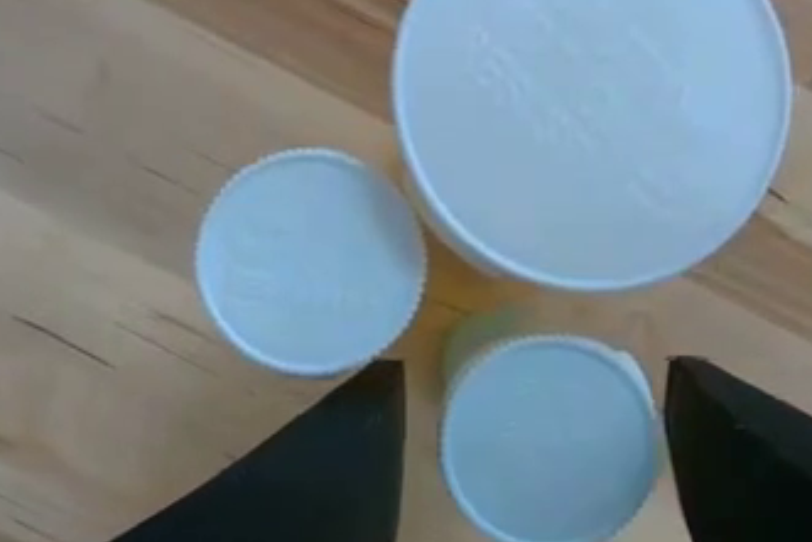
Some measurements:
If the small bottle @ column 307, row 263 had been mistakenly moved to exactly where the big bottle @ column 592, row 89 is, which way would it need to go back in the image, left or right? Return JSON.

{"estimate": "left"}

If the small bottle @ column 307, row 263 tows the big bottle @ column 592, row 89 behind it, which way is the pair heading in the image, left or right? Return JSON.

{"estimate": "left"}

